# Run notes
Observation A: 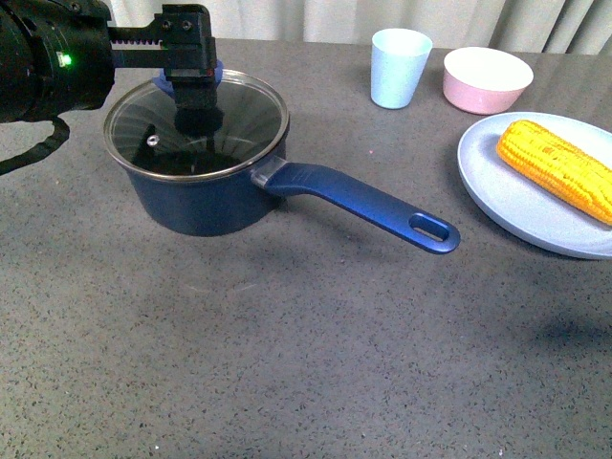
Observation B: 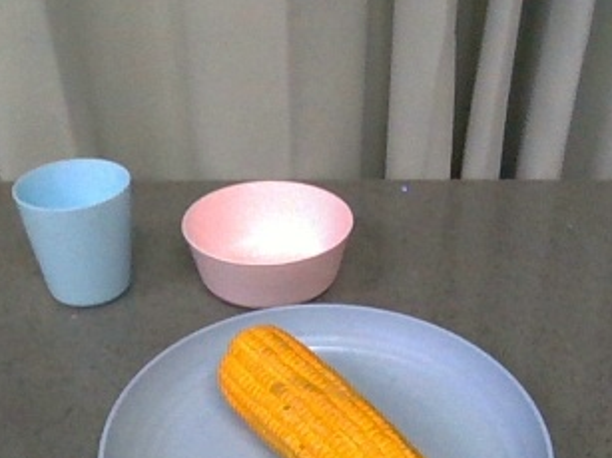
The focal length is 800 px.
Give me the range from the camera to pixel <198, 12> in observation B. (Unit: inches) 25.5
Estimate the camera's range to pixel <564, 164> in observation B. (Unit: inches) 29.0
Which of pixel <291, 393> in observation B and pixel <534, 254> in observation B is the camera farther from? pixel <534, 254> in observation B
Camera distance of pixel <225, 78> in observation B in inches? 26.5
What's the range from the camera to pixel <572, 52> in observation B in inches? 25.8
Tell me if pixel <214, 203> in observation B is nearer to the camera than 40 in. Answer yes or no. yes
